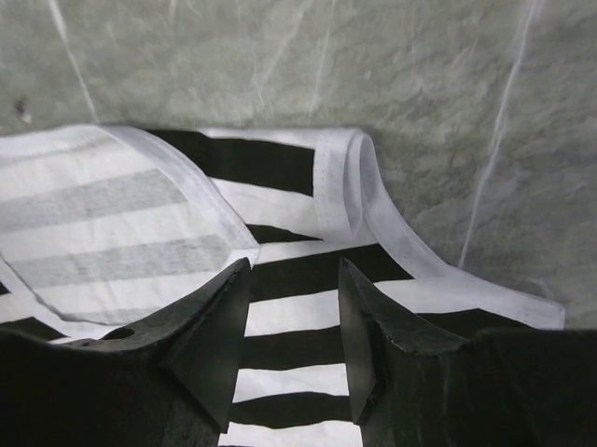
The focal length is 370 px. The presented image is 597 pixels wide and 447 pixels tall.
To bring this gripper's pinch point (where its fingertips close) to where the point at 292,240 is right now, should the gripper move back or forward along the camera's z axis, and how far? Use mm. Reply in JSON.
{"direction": "forward", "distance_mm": 29}

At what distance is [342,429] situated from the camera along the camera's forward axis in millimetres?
200

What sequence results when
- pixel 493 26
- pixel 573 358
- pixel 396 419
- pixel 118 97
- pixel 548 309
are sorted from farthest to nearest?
pixel 118 97
pixel 548 309
pixel 493 26
pixel 396 419
pixel 573 358

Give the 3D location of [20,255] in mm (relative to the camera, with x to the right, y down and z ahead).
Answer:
(-182, 22, 232)

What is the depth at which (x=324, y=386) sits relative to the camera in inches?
7.72

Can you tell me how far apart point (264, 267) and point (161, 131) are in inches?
3.34

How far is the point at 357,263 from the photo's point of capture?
173mm

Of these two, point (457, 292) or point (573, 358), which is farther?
point (457, 292)

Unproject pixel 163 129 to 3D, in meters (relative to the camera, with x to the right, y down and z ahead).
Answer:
(-0.071, -0.046, 0.183)

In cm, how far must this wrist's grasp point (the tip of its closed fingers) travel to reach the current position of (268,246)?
3.6

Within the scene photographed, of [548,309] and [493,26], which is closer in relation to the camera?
[493,26]

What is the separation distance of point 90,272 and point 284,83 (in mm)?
163

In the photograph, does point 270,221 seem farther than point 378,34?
Yes

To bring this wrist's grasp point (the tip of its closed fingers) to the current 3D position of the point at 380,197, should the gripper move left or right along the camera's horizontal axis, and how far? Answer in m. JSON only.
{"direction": "right", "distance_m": 0.038}

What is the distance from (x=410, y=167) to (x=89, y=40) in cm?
16.9

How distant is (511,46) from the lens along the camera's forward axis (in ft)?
0.446

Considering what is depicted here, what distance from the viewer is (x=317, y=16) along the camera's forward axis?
0.151m

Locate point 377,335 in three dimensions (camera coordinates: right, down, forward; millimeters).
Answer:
(14, 23, 74)

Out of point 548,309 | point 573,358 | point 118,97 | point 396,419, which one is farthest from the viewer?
point 118,97

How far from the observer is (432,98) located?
0.148 metres

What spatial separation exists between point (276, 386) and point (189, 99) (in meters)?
0.158

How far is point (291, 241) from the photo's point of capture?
0.586ft

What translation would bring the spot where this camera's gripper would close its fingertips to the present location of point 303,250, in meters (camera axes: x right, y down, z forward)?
(0.004, -0.005, 0.029)

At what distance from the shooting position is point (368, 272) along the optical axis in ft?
0.566

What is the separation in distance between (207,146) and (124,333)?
0.110 metres

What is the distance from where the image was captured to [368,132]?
6.21 inches

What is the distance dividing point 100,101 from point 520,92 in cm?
19.6
